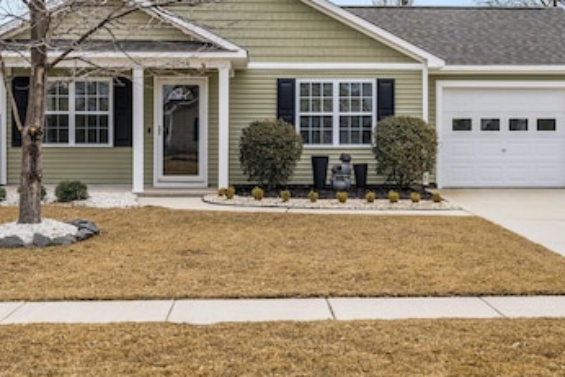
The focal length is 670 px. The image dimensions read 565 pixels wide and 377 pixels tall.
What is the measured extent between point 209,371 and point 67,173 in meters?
11.9

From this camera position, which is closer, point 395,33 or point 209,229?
point 209,229

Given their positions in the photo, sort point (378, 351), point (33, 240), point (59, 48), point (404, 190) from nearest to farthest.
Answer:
point (378, 351) → point (33, 240) → point (59, 48) → point (404, 190)

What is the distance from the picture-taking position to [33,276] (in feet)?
22.4

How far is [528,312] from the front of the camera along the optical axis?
5531 millimetres

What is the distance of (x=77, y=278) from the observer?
673 cm

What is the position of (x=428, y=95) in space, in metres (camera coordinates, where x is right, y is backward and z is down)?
(3.38, -15.40, -2.15)

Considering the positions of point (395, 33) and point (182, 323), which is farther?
point (395, 33)

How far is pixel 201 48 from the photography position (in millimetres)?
13403

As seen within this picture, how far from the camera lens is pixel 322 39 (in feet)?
48.4

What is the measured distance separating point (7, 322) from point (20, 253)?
2843 mm

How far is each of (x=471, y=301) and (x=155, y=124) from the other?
1016 cm

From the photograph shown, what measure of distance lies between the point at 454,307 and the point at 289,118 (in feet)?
31.4

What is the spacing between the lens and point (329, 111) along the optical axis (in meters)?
15.0

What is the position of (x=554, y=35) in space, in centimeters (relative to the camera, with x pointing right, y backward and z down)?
(697, -1693, -393)

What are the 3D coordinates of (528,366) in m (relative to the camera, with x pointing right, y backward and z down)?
(1.51, -4.23, 1.09)

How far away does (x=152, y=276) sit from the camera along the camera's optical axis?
22.2 feet

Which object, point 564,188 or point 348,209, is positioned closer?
point 348,209

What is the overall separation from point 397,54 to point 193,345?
11.4m

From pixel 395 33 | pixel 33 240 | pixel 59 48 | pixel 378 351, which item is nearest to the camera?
pixel 378 351

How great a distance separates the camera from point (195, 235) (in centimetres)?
914

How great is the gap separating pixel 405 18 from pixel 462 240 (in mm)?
10791

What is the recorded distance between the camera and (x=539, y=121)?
15724 millimetres
